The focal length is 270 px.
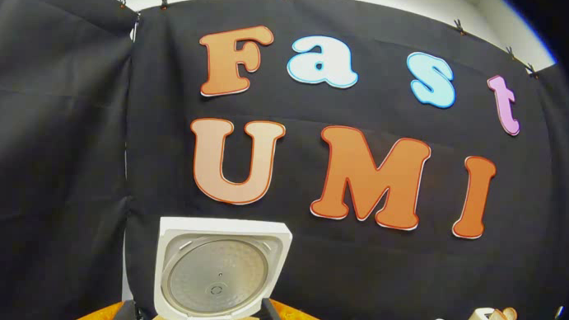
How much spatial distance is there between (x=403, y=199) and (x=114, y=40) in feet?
4.027

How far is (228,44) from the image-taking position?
0.887 m

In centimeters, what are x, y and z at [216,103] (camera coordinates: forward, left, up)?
(87.4, 22.1, 22.6)

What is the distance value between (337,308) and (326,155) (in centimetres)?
58.0

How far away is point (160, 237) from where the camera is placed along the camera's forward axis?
334mm

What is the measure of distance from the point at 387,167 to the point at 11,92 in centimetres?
111.7

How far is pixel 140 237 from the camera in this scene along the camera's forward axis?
85.1 centimetres

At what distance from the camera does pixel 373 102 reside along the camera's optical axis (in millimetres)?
826

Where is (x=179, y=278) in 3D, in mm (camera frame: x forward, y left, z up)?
(367, 165, -222)

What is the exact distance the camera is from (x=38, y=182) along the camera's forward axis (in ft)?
1.592

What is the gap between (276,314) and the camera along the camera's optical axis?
120 mm

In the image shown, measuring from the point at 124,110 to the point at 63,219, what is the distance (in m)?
0.531

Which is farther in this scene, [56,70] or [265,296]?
[56,70]

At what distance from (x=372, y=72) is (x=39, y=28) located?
1.080 m

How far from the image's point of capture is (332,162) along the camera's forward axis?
0.813 meters

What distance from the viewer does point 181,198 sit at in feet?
2.881

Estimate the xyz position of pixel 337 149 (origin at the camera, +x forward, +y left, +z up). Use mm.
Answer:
(814, -166, 39)

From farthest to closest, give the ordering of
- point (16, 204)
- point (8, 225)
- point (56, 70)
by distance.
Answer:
point (56, 70), point (16, 204), point (8, 225)

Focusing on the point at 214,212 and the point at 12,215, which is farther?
the point at 214,212

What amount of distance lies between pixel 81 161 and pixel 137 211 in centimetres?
32.2

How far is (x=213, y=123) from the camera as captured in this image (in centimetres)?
86.9

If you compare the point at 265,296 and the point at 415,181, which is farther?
the point at 415,181

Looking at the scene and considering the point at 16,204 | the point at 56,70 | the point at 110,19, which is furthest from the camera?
the point at 110,19
